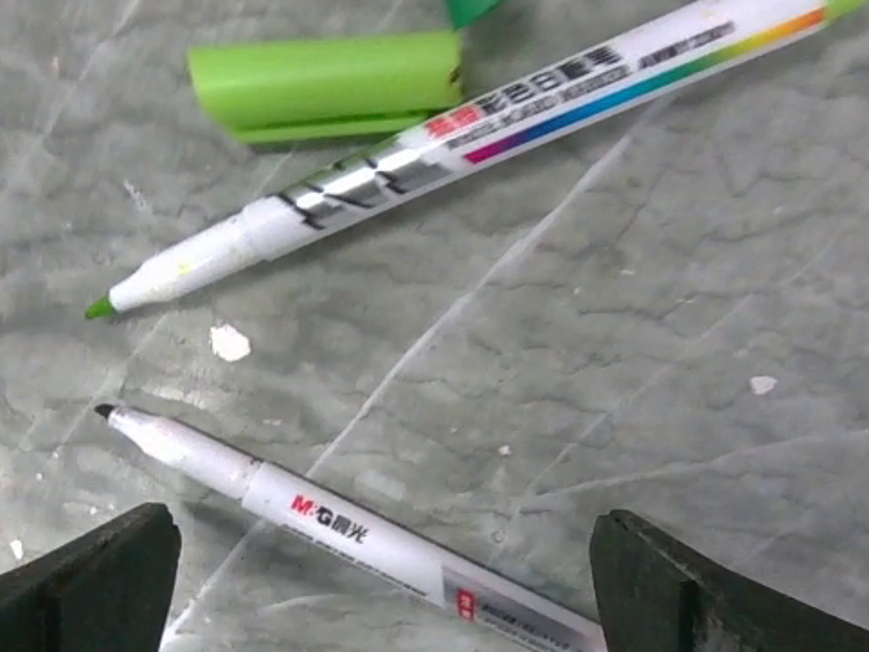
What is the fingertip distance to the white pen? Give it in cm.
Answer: 0.8 cm.
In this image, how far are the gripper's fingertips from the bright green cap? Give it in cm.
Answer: 7.8 cm.
